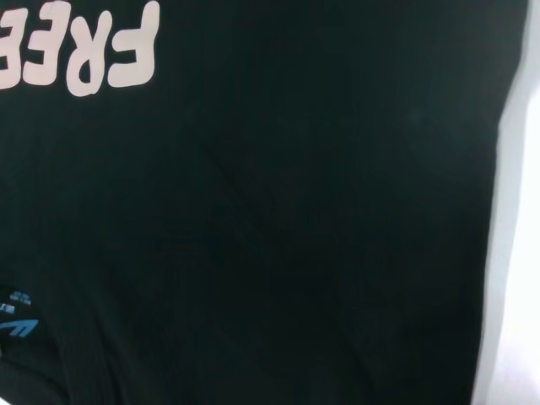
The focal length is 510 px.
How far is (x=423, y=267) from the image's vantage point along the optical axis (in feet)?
0.66

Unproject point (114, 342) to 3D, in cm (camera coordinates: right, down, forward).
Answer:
(-8.4, 7.2, 26.8)

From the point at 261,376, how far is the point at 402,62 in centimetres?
14.9

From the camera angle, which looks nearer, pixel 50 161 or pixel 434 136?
pixel 434 136

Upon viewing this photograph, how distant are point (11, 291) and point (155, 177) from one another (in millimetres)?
126

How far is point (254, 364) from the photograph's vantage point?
9.04 inches

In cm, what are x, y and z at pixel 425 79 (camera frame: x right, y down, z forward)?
(6.1, -5.0, 20.9)

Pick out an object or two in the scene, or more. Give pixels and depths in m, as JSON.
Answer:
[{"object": "lettering", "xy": [84, 50], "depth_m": 0.312}]

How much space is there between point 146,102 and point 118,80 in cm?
2.7

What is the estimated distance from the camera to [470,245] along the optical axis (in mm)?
193

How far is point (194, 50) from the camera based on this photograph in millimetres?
270

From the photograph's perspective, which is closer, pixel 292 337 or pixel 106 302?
pixel 292 337

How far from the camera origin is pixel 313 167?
8.99 inches

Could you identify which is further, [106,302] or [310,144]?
[106,302]

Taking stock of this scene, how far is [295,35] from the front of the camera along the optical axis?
0.24 m

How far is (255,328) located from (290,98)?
0.352ft

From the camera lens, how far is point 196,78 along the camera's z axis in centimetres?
26.7

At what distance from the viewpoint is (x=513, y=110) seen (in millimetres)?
192
